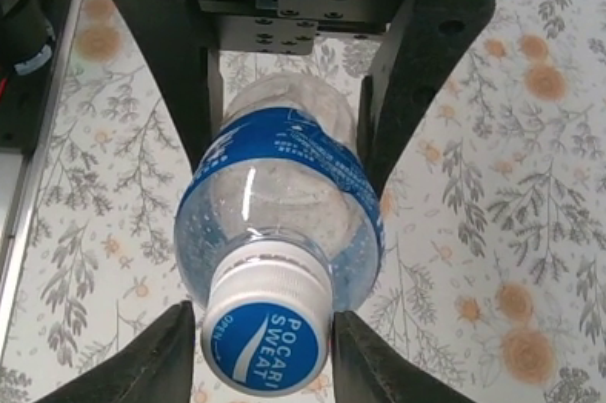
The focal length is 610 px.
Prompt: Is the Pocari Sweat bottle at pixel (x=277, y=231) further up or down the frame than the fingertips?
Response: up

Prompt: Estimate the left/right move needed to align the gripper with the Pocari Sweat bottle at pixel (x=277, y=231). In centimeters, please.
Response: 0.4 centimetres to the right

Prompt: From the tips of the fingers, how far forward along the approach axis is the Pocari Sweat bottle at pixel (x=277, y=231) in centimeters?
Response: 2.2 centimetres

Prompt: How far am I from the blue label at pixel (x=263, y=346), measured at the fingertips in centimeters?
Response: 1.4 centimetres

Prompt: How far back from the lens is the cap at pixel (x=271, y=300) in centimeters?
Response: 13.2 centimetres

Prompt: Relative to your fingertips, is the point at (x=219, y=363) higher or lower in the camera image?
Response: lower

